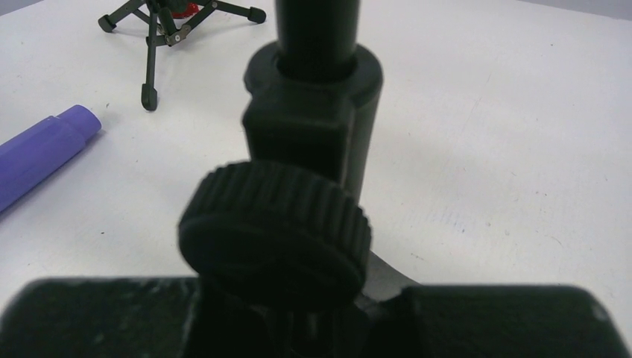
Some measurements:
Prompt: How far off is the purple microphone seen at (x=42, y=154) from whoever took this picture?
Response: ~228 millimetres.

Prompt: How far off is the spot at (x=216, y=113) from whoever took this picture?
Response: ~290 millimetres.

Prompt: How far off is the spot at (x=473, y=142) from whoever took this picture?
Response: ~265 millimetres.

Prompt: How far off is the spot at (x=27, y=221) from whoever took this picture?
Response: ~217 millimetres.

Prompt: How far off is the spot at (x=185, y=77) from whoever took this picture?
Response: ~327 millimetres.

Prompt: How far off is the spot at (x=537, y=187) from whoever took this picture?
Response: ~234 millimetres.

